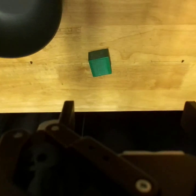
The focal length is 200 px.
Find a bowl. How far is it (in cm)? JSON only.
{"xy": [0, 31], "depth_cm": 32.2}
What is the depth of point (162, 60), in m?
0.407
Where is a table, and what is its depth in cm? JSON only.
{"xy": [141, 92], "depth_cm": 46.7}
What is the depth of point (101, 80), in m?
0.441
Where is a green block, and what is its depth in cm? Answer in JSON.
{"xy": [100, 64], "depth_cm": 37.6}
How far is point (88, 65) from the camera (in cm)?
41.2
